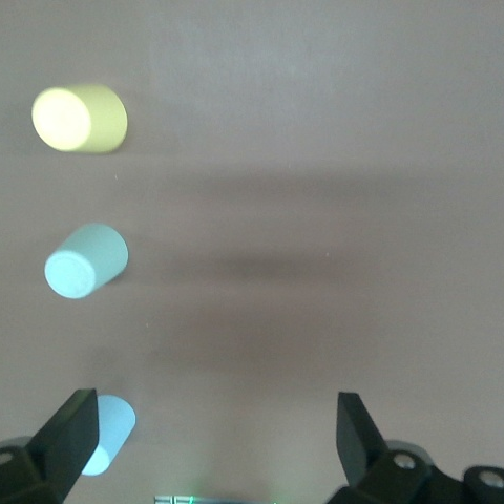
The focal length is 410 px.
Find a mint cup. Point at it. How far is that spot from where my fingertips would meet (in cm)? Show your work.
Where the fingertips would meet: pixel (221, 401), depth: about 16.4 cm
Mint cup: pixel (92, 256), depth: about 44.4 cm
Ahead = object depth - fingertip depth = 44.4 - 16.4 = 28.0 cm
Right of the fingertips: about -15.9 cm
Down from the fingertips: about -5.6 cm
Total distance = sqrt(ahead^2 + right^2 + down^2) = sqrt(28.0^2 + (-15.9)^2 + (-5.6)^2) = 32.7 cm
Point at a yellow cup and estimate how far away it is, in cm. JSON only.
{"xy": [76, 118], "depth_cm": 38.4}
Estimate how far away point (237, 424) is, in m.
0.593
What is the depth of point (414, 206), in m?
0.478
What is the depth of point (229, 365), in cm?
56.1
